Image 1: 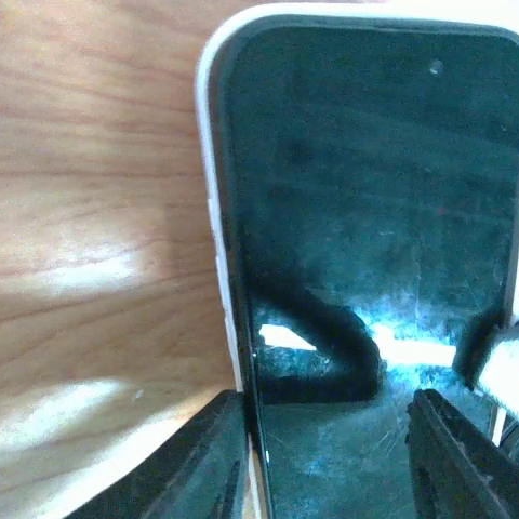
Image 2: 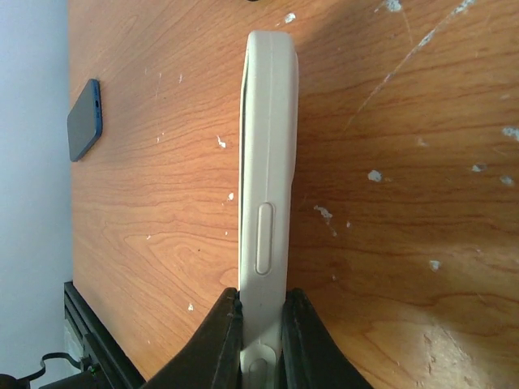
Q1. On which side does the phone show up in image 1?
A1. right

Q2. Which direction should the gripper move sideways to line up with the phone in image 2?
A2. left

